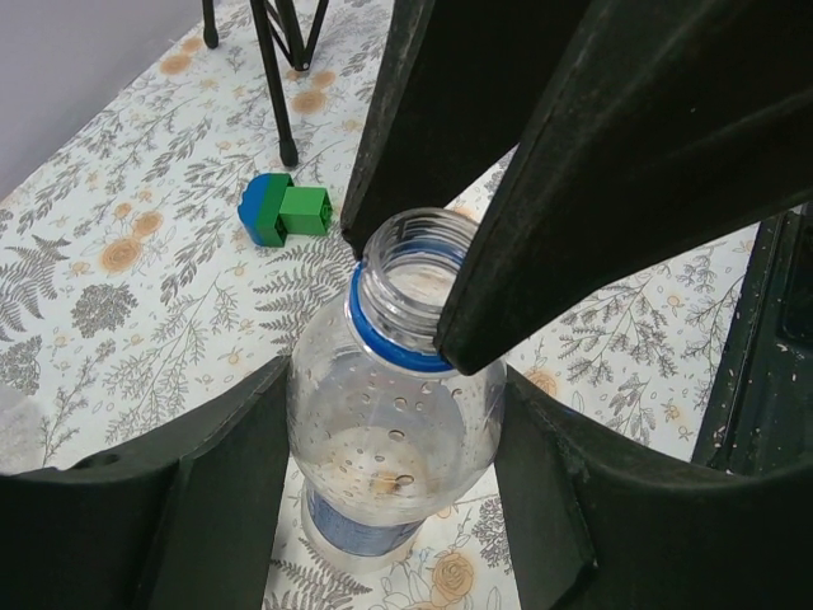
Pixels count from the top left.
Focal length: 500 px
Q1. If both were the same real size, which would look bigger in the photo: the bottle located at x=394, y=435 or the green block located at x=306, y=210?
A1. the bottle

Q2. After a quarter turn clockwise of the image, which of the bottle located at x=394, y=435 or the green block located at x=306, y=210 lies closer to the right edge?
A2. the green block

